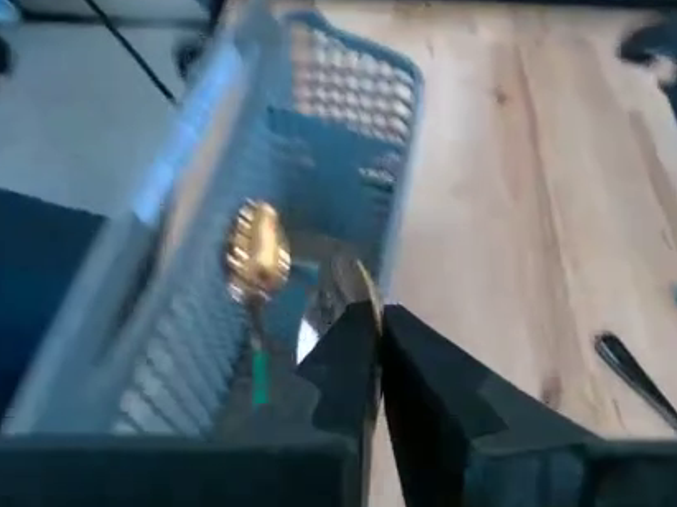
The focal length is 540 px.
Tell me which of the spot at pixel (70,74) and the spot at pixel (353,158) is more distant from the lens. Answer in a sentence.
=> The spot at pixel (70,74) is farther.
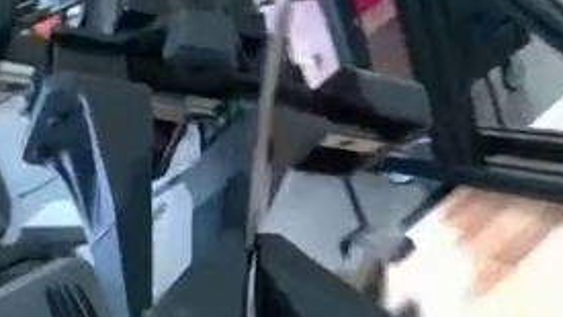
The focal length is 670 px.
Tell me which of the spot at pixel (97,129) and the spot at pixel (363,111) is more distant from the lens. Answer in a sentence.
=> The spot at pixel (363,111) is farther.
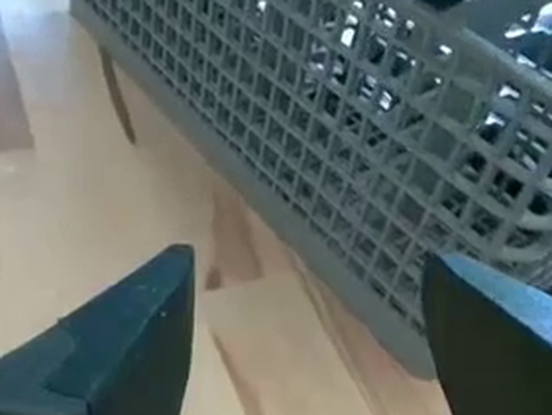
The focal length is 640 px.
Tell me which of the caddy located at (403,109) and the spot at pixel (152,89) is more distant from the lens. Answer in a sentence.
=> The spot at pixel (152,89) is farther.
